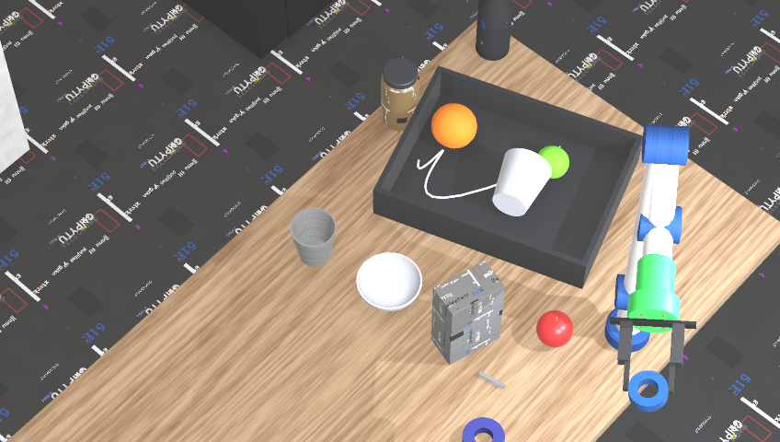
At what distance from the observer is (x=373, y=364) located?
3.28m

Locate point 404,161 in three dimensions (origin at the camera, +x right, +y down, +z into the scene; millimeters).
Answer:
(26, -108, 3494)

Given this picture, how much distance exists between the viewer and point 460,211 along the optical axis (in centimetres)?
344.6

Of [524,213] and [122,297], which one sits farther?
[122,297]

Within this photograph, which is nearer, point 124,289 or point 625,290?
point 625,290

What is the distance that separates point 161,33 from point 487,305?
1902 millimetres

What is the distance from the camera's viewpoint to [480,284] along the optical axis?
3.17 metres

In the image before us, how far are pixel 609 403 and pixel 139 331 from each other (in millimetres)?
816

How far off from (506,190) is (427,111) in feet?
0.83

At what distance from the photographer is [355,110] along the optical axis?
4696mm

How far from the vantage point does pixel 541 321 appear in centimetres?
326.9

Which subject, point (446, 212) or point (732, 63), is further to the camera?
point (732, 63)

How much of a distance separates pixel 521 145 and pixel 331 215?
1.340 ft

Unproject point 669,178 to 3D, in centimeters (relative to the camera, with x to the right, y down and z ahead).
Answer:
(42.2, -6.5, 289.6)

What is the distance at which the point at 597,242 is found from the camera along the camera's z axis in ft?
10.94

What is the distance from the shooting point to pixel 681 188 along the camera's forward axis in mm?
3477

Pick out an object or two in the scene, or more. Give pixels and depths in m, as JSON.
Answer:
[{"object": "cup", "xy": [520, 180], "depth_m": 3.382}]

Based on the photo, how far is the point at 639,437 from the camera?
421.8 centimetres
